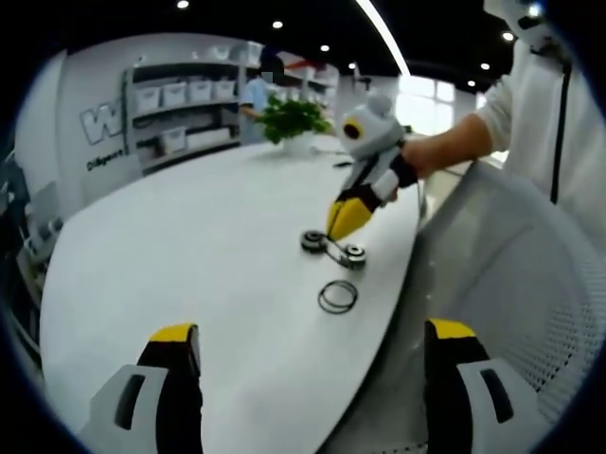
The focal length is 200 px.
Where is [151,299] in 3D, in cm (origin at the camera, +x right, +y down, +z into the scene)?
(-21.5, 9.2, 20.3)

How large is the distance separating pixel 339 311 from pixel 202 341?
157 millimetres

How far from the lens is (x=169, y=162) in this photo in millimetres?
2058

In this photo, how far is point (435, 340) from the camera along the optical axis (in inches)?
2.94

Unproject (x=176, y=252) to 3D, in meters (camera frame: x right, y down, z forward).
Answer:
(-0.229, 0.034, 0.294)

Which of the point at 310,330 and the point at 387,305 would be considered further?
the point at 387,305

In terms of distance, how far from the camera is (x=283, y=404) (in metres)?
0.125

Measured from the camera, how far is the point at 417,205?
0.477 m

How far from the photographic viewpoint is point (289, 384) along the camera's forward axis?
142 mm

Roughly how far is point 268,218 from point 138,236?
30.5cm

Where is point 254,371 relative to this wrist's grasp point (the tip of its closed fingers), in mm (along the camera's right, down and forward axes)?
(-54, 71, 35)

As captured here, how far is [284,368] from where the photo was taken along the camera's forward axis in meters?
0.156

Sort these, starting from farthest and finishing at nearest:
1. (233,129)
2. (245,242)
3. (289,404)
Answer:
(233,129), (245,242), (289,404)

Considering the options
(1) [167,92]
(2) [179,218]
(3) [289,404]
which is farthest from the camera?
(1) [167,92]

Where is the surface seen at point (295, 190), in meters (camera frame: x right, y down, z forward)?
(-0.034, -0.112, 0.527)

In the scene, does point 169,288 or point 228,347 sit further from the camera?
point 169,288

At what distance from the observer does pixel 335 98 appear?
396.5cm

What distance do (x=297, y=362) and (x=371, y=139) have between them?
25.5 cm

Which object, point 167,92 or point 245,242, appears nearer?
point 245,242

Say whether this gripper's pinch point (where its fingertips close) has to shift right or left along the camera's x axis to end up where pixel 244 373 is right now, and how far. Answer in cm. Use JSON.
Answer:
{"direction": "left", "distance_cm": 6.3}

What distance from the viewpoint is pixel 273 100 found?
0.806m

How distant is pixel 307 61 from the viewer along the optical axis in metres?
2.983

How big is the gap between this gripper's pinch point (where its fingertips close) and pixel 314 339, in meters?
0.086

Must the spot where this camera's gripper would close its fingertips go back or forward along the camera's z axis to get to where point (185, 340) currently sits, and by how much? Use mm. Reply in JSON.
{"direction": "back", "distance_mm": 40}

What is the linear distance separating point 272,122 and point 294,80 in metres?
3.085

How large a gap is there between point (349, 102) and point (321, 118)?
13.949ft

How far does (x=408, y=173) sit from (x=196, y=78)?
298.6 centimetres
